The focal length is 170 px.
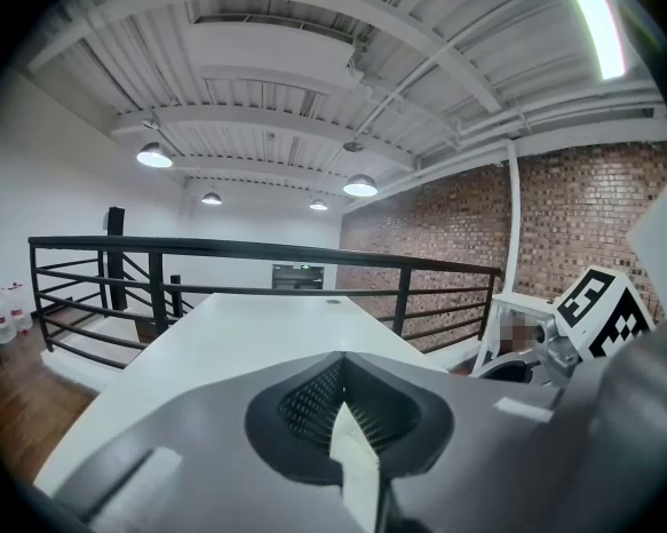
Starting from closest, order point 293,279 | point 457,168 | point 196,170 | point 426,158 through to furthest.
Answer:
point 457,168
point 426,158
point 196,170
point 293,279

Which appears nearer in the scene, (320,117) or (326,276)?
(320,117)

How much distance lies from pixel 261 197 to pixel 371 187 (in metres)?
4.359

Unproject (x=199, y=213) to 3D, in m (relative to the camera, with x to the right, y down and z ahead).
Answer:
(-4.368, -1.723, 4.737)

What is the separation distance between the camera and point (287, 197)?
5590mm

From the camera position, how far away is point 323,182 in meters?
4.509

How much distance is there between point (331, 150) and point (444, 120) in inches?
88.94

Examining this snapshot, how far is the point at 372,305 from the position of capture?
422.2cm

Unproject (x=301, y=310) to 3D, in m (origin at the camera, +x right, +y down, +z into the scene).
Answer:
(-0.115, 0.157, 0.601)

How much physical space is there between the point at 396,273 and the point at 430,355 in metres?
2.402

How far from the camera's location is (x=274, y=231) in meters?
5.625

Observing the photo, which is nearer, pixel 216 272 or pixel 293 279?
pixel 216 272

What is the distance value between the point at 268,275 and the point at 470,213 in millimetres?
5530

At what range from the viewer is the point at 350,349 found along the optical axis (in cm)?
37.4

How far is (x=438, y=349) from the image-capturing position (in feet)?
4.346

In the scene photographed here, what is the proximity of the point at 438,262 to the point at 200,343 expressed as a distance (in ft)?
4.563

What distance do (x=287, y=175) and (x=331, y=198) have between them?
7.286 ft

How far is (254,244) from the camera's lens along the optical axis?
76.3cm

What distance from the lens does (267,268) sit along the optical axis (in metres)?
5.507

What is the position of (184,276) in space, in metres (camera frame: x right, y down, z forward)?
(-4.577, 0.300, 4.414)

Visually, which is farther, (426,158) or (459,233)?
(426,158)

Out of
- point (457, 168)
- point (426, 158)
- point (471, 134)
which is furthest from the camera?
point (426, 158)

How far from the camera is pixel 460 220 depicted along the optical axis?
2150mm
